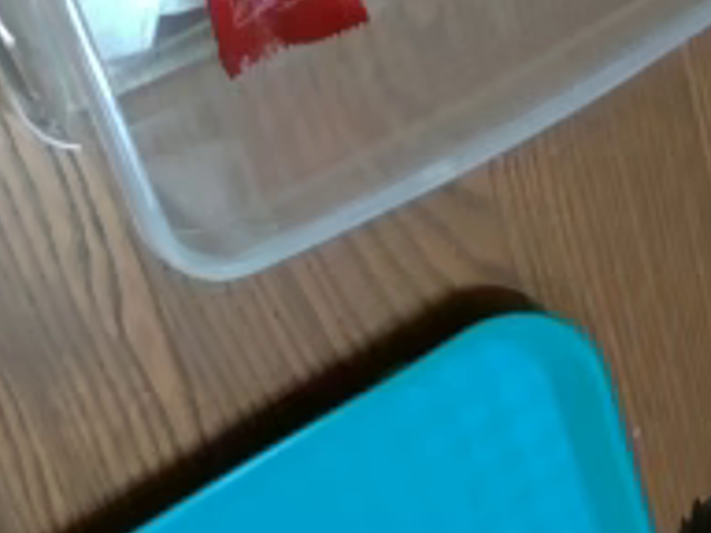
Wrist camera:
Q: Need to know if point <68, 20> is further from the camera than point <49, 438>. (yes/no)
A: No.
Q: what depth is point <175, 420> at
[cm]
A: Approximately 38.5 centimetres.
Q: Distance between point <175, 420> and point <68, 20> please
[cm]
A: Approximately 17.1 centimetres.
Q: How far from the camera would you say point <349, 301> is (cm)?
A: Approximately 40.6 centimetres.
